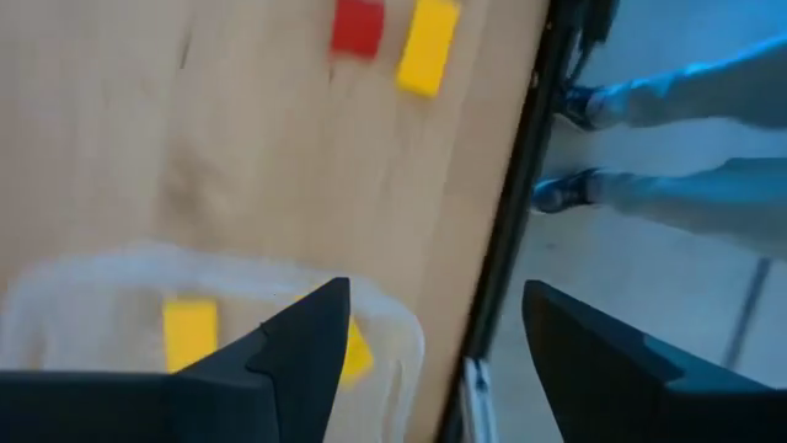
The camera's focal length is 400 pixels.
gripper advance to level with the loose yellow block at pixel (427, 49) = 223 mm.
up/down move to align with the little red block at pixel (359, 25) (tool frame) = Up by 92 mm.
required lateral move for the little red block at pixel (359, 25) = Left.
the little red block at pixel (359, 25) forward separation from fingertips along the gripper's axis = 208 mm.
